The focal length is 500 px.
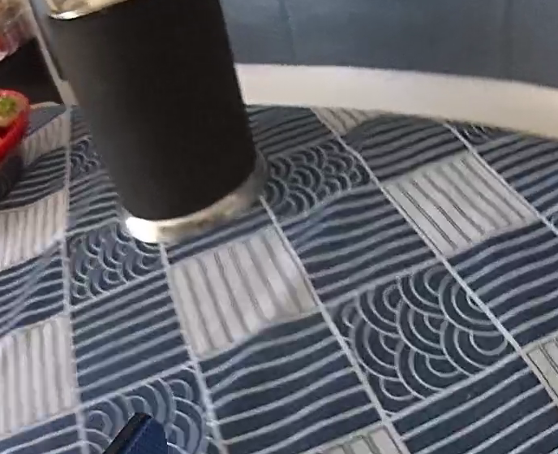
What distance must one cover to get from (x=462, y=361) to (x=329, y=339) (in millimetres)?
67

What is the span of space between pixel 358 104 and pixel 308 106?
0.171 ft

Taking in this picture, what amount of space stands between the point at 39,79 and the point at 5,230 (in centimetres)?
33.9

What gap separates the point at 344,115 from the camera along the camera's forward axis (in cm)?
39.6

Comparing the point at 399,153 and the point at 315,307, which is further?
the point at 399,153

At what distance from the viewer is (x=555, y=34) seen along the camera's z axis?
1.078ft

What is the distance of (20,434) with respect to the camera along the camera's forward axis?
23.8 centimetres

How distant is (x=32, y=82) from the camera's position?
62.2cm

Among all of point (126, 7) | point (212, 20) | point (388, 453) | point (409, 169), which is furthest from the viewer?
point (409, 169)

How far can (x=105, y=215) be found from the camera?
1.197 ft

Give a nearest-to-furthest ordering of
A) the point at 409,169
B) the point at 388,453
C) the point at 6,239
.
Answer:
1. the point at 388,453
2. the point at 409,169
3. the point at 6,239

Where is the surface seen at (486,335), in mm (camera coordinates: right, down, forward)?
(101, 53, 226)

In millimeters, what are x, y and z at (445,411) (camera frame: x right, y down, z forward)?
(73, 82, 203)

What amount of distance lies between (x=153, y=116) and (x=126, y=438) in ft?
0.697

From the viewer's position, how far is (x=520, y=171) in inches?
12.09

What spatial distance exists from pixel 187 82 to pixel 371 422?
0.667 feet

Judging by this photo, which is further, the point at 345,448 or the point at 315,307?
the point at 315,307

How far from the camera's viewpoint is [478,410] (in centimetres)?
19.9

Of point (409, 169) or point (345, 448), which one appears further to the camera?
point (409, 169)

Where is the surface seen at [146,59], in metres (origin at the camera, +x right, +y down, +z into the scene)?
(-0.073, -0.090, 0.254)

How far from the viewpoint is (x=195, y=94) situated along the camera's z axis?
0.280 meters

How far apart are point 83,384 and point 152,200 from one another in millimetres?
122

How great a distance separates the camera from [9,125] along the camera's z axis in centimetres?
40.4
